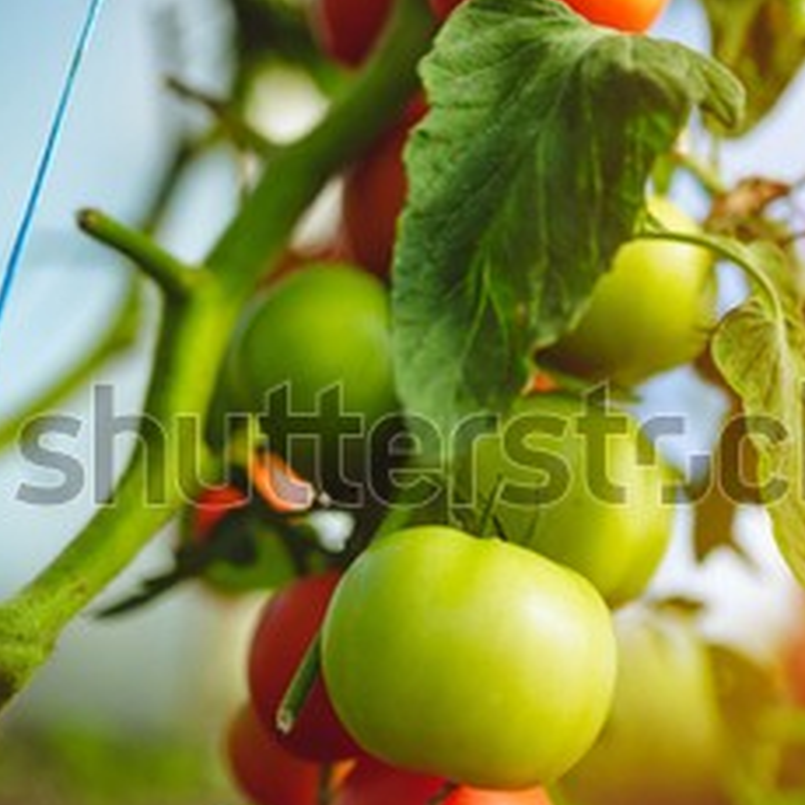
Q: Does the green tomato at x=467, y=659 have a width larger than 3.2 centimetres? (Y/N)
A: Y
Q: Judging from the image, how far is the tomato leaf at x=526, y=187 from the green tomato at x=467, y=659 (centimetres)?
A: 11.9 centimetres
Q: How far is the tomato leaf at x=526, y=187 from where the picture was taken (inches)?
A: 27.4 inches
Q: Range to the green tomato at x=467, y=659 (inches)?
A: 27.5 inches
